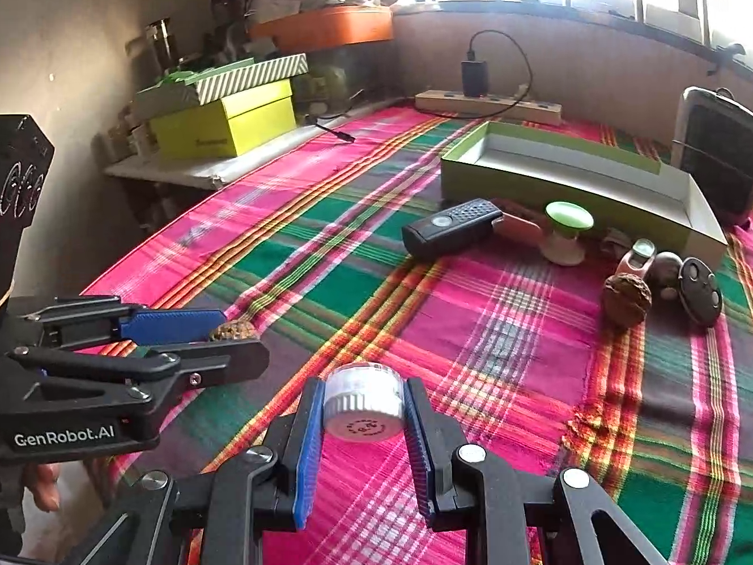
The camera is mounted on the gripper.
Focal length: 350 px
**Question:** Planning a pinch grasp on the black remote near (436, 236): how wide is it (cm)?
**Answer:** Roughly 2.8cm

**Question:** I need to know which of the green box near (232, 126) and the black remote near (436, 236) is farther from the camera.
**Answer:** The green box

